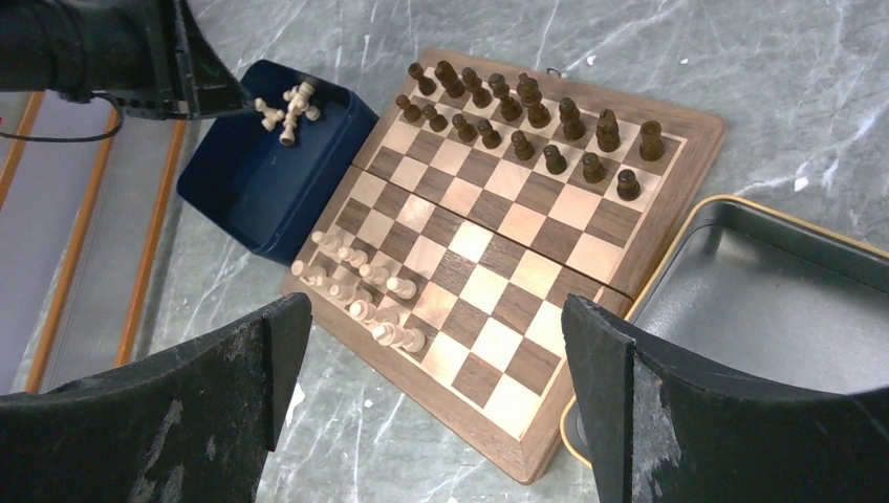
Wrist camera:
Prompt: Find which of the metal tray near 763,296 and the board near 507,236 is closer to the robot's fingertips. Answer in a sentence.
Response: Relative to the fingertips, the closer of the metal tray and the board near 507,236 is the board.

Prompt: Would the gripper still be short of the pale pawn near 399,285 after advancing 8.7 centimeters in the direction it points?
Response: Yes.

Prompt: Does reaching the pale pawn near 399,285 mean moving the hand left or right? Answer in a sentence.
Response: The lateral correction needed for the pale pawn near 399,285 is to the left.

